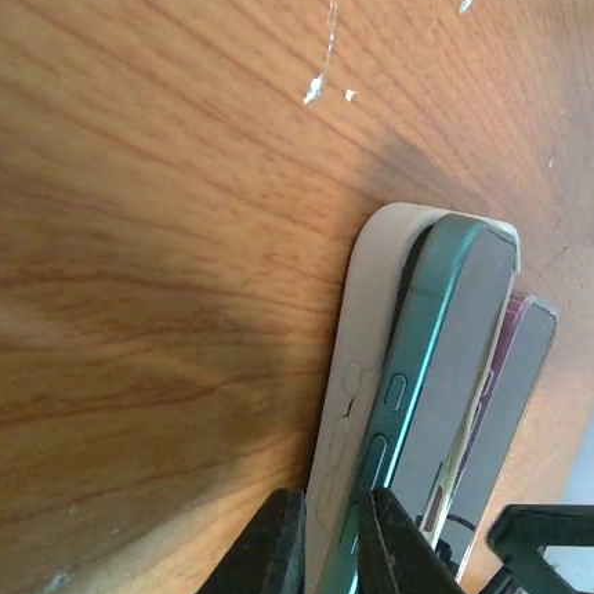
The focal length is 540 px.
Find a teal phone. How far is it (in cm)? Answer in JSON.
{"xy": [456, 235], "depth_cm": 9.5}
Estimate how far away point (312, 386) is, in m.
0.11
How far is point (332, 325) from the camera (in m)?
0.11
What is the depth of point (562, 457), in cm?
58.2
